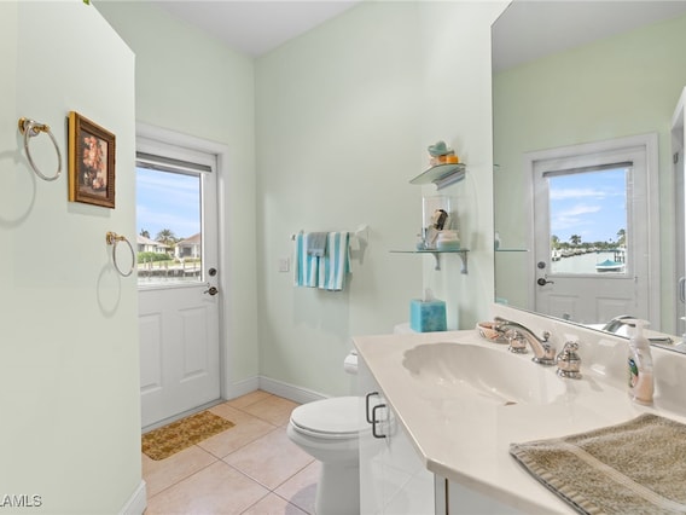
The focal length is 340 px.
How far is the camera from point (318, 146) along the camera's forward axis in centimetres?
244

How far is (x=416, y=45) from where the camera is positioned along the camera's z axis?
76.4 inches

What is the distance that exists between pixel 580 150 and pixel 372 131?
55.0 inches

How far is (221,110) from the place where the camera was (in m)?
2.60

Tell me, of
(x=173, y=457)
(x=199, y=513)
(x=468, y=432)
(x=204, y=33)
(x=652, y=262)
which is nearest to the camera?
(x=468, y=432)

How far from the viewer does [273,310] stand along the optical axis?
2.75m

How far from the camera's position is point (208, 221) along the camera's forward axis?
2633 mm

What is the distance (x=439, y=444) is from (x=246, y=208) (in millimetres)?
2528

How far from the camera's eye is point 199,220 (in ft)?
8.57

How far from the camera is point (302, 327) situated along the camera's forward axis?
101 inches

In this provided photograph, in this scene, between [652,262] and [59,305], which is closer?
[652,262]

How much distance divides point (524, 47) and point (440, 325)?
1.15 meters

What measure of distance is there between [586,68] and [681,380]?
81 centimetres

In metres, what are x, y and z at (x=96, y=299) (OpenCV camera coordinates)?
(-0.90, 0.15, 1.23)

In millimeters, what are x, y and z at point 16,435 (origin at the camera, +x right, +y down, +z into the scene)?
(-887, 484, 918)

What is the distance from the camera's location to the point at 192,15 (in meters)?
2.31

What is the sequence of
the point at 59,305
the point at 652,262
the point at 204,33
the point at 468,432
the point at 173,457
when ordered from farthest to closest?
the point at 204,33 → the point at 173,457 → the point at 59,305 → the point at 652,262 → the point at 468,432

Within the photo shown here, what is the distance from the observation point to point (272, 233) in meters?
2.75

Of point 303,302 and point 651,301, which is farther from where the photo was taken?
point 303,302

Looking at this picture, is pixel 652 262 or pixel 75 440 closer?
pixel 652 262

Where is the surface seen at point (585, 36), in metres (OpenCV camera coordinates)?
(0.68, -0.62, 0.94)

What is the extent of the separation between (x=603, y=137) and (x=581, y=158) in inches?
3.1

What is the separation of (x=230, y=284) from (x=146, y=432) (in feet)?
3.63
